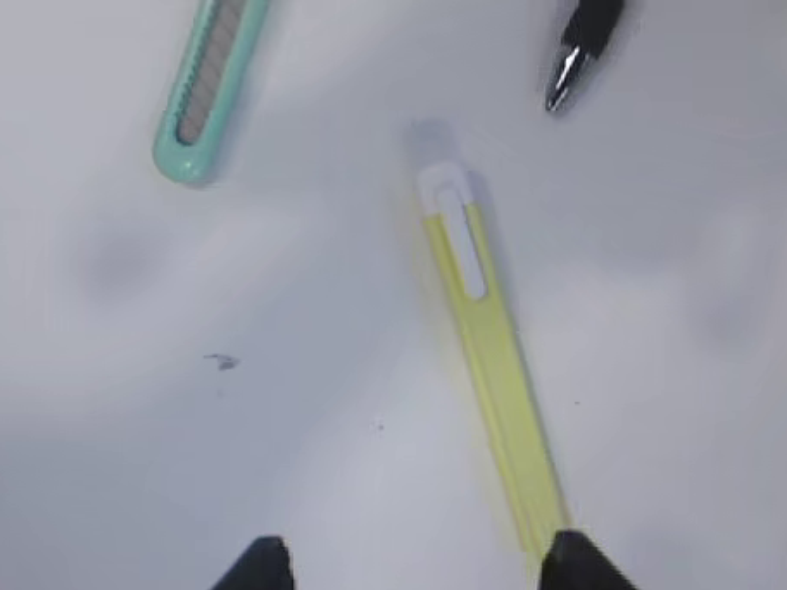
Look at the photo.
the black retractable pen located at (575, 38) side-to-side offset from the gripper axis: Right: 45 millimeters.
TCP correction for the yellow pen located at (453, 223): Right: 13 millimeters; up: 19 millimeters.
Vertical direction from the tool axis to the black retractable pen located at (575, 38) in wrist view: Up.
